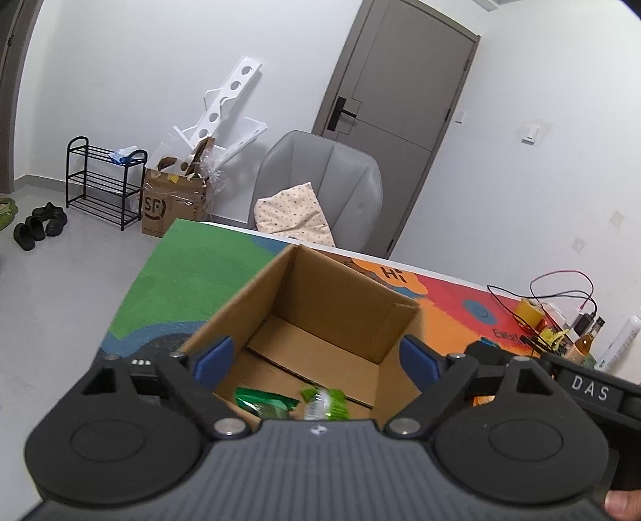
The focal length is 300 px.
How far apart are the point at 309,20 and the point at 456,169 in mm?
1368

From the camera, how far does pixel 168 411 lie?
2.37 inches

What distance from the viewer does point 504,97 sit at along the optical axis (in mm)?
1291

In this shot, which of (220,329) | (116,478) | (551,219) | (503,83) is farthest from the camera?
(503,83)

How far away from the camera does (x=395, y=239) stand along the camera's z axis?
2311 millimetres

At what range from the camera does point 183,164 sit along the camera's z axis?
5.156 ft

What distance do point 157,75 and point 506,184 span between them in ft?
7.19

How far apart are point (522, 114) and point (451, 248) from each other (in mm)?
899

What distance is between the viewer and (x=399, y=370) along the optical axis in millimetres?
271

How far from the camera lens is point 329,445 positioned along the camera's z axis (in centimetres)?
5.4

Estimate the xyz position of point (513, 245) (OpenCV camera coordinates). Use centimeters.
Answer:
(90.7, -10.5, 117.1)

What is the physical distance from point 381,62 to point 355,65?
183 millimetres

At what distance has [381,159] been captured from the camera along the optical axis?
1.98 metres

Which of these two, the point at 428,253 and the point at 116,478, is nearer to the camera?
the point at 116,478

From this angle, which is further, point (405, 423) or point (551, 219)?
point (551, 219)

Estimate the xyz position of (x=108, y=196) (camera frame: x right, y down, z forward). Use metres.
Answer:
(-1.533, -0.521, 1.756)

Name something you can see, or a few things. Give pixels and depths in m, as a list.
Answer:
- open cardboard box [344, 304]: 0.331 m
- grey chair [320, 180]: 1.141 m
- colourful table mat [180, 273]: 0.380 m
- black shoe rack [104, 180]: 1.711 m

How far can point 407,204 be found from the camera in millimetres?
2175
